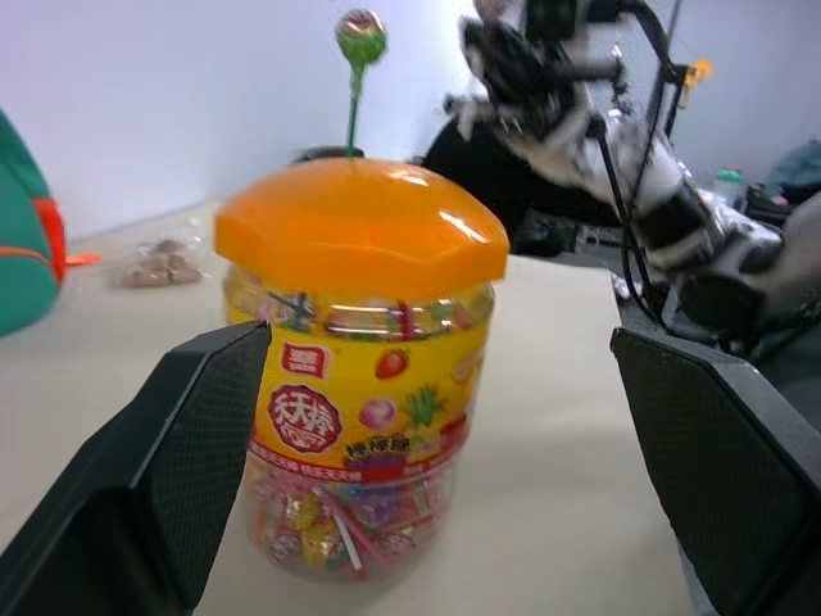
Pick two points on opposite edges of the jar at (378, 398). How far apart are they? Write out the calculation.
Physical size ≈ 19.6 cm
Edge pixels: (352, 161), (397, 567)
Size in the image = √((397 − 352)² + (567 − 161)²) = 408 px
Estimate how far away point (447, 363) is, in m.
0.20
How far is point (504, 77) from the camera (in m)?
0.33
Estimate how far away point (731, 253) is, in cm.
40.1
